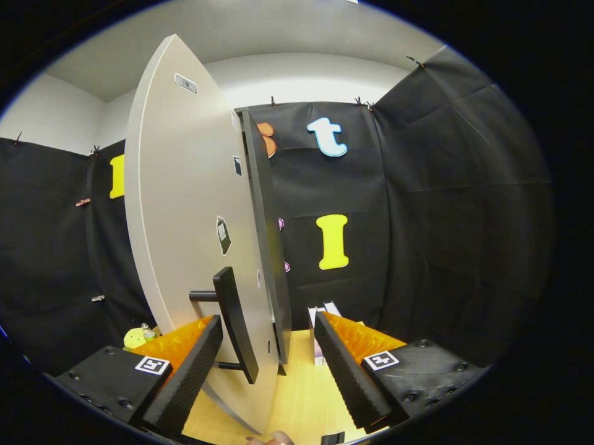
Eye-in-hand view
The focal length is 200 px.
<question>What is the Euclidean distance between pixel (342, 206) and pixel (351, 164)? Report lengths in centimeters.</question>
<answer>25.5</answer>
<question>Find the distance between the cabinet at (262, 246) and pixel (307, 185). Report lengths in centimeters.</question>
<answer>59.9</answer>
<question>Tell me the distance between the camera and the cabinet at (262, 246). Report lengths in centimeters.</question>
<answer>42.8</answer>
<question>I want to know how far pixel (342, 206) is from the camera. Report lengths in centimeters.</question>
<answer>97.5</answer>
<question>Which is farther away in this picture, pixel (96, 284) or pixel (263, 221)?</question>
<answer>pixel (96, 284)</answer>
